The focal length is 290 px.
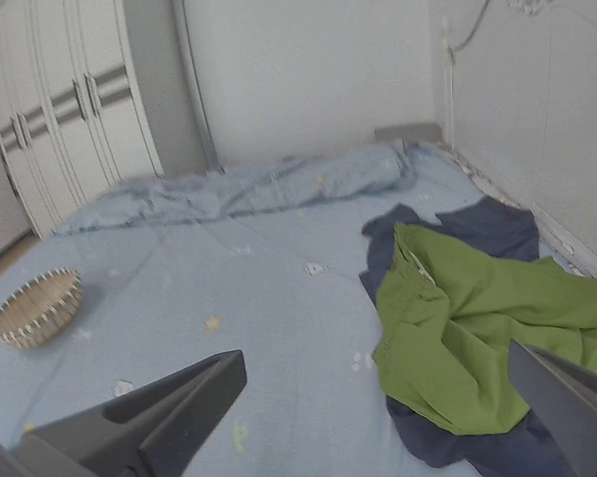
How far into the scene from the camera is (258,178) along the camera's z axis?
1.028 m

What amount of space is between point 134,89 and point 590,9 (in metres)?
1.800

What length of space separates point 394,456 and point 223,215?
2.712 feet

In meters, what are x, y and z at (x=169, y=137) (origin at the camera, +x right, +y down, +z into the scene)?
(-0.781, -0.572, 1.615)

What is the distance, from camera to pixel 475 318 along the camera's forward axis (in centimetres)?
36.2

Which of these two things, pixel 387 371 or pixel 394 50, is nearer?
pixel 387 371

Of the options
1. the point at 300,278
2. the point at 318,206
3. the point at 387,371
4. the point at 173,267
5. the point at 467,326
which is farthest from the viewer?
the point at 318,206

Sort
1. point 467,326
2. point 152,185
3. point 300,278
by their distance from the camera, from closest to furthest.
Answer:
point 467,326 < point 300,278 < point 152,185

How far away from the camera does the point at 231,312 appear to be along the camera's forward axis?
0.560 metres

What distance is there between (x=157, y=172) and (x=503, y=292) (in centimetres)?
170.7

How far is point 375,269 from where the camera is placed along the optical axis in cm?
55.3

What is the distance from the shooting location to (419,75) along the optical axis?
4.926ft

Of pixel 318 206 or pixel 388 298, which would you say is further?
pixel 318 206

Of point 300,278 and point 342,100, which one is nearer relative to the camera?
point 300,278

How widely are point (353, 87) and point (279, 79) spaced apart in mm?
476

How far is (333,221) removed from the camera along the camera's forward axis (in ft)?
2.555

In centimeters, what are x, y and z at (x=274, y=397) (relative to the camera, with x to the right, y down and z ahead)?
(-4.1, 22.3, 38.7)

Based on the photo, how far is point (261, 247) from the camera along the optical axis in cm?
74.6

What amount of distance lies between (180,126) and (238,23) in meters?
0.738

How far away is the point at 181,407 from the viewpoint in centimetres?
6.7

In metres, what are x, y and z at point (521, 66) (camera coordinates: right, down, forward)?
(0.519, -0.418, 0.474)

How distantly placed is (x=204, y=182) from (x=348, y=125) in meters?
1.035

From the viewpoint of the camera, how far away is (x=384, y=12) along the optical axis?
4.417 feet
